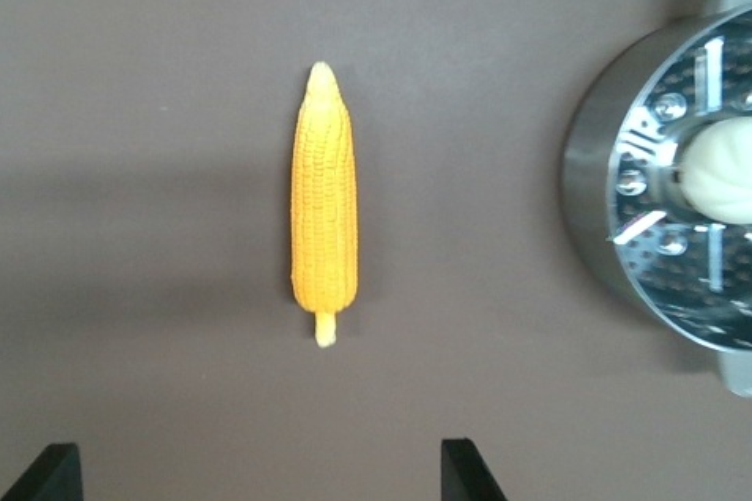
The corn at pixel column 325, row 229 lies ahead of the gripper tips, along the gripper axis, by 10.0 in.
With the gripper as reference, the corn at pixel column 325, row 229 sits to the right.
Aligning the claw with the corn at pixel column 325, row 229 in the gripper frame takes 1.1 in to the right and 1.2 in up.
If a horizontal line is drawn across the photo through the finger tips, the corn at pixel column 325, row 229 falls above it.
